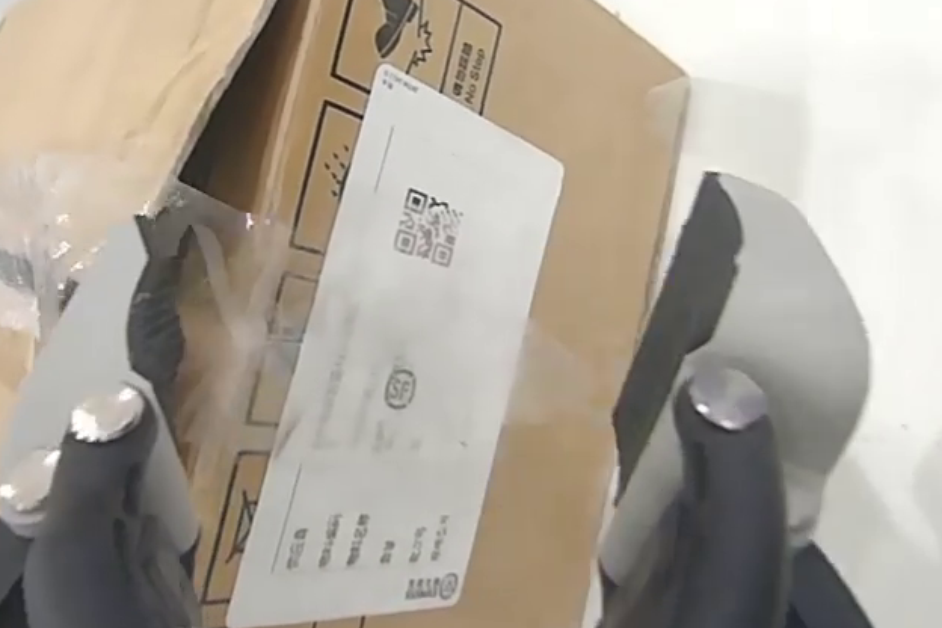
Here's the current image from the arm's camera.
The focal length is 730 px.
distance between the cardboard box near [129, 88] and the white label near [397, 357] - 93 millimetres
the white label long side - 132 millimetres
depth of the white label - 181 millimetres
